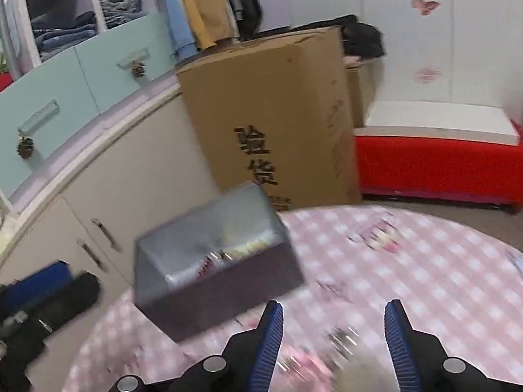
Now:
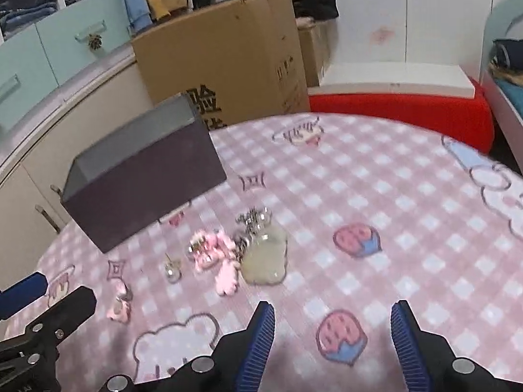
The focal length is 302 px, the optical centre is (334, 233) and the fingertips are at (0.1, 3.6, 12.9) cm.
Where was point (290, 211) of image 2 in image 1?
[376, 333]
